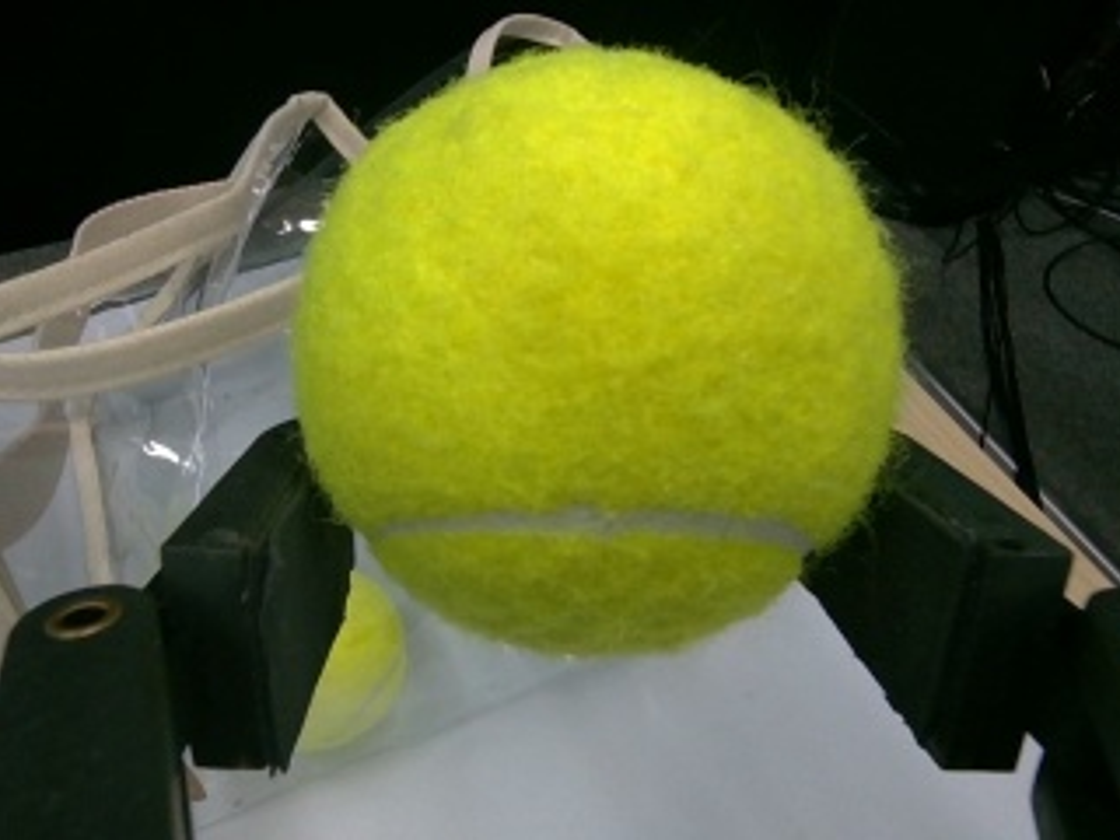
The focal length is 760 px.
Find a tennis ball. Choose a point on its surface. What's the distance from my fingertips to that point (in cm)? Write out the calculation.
Where the fingertips would meet: pixel (572, 477), depth ≈ 11.2 cm
Tennis ball: pixel (358, 691), depth ≈ 26.3 cm
Ahead = object depth - fingertip depth = 26.3 - 11.2 = 15.1 cm
Right of the fingertips ≈ -6.2 cm
Down from the fingertips ≈ 8.5 cm
Total distance = √(ahead² + right² + down²) = √(15.1² + (-6.2)² + 8.5²) = 18.4 cm
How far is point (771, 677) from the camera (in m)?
0.320
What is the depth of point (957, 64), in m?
1.324
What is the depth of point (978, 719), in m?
0.072
